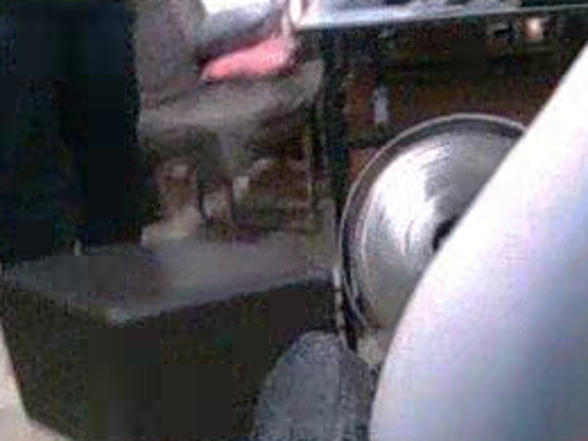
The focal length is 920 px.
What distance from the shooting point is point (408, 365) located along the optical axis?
72mm

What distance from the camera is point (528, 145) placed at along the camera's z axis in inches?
2.79

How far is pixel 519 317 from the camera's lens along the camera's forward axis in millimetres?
64

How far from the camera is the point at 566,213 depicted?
6.4cm

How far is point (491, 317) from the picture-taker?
0.07m
